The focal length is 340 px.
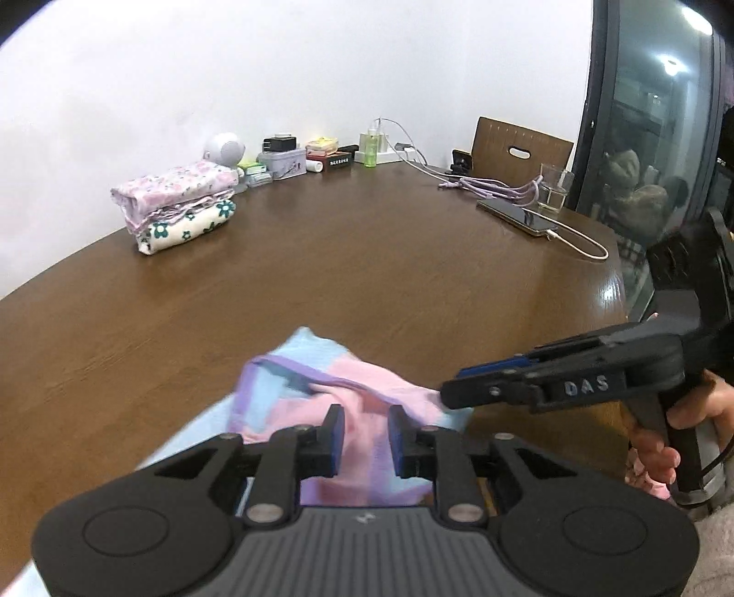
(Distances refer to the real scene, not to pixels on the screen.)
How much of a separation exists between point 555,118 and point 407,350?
55.53 inches

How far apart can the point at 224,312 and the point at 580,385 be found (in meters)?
0.308

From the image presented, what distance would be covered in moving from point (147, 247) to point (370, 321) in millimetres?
355

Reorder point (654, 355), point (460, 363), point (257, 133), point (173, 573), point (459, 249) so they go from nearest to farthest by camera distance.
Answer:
point (173, 573) < point (654, 355) < point (460, 363) < point (459, 249) < point (257, 133)

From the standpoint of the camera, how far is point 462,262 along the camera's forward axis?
1.398 ft

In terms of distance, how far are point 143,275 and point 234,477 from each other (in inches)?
16.09

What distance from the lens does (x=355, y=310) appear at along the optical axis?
0.334m

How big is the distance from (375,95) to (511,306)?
880mm

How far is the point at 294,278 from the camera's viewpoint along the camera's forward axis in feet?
1.230

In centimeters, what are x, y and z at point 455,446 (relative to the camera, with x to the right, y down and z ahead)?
(2.5, 3.3, 9.4)

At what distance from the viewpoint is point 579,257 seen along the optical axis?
0.489 m

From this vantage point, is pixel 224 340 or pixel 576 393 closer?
pixel 576 393

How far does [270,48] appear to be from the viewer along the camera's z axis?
0.565m

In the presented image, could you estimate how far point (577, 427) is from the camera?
0.760 ft

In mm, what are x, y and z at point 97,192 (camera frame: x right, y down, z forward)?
(-505, -261, 452)

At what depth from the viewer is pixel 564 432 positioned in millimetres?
229

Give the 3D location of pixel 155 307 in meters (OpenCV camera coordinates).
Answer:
(-0.234, -0.028, 0.327)

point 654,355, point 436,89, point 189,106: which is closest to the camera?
point 654,355

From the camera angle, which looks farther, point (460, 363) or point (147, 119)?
point (147, 119)

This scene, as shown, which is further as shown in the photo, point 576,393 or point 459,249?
point 459,249

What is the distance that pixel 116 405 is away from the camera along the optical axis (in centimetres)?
22.2

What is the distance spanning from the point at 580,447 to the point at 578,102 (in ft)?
4.857

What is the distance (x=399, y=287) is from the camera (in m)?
0.371
